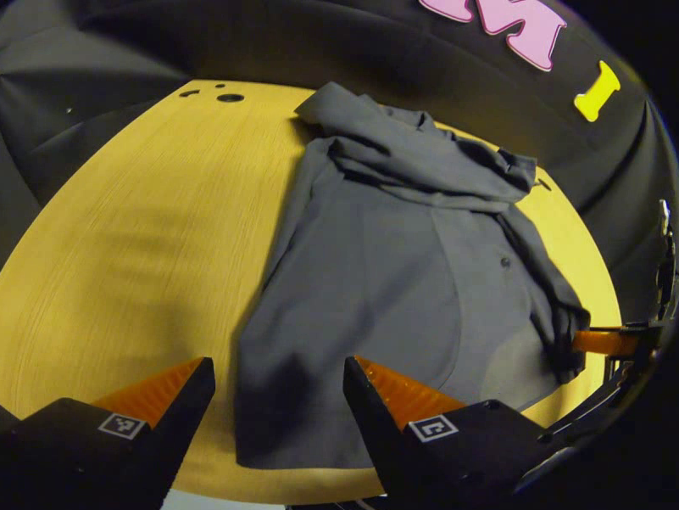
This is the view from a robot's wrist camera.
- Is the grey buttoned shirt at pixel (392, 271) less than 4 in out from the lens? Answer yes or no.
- no
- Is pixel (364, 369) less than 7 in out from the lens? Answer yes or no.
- yes
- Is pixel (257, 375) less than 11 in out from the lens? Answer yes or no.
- yes
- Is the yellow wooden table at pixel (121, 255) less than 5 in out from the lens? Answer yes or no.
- no
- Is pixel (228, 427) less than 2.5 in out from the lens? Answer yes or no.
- no
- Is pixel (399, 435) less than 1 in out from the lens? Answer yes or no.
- no
